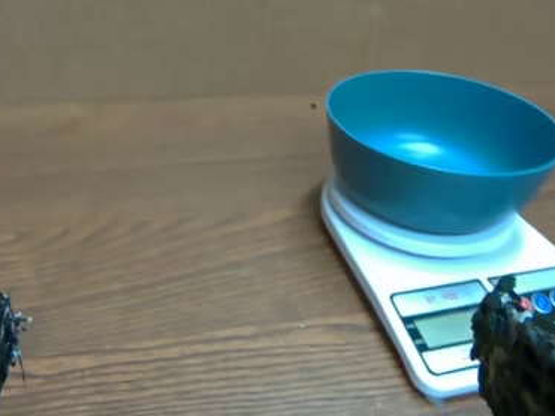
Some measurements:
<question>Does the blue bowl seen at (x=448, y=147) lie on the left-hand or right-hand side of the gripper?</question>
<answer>right</answer>
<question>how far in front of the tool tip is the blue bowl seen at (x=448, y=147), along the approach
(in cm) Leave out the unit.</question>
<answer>31.4</answer>
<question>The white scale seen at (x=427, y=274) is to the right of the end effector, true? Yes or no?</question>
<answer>yes</answer>
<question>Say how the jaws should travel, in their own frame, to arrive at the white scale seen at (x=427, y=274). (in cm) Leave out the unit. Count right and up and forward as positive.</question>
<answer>(11.7, -14.6, 18.3)</answer>
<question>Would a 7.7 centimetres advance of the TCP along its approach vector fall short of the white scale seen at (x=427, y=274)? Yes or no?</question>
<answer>yes</answer>
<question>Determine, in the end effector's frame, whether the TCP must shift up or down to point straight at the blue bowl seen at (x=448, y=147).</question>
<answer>down</answer>
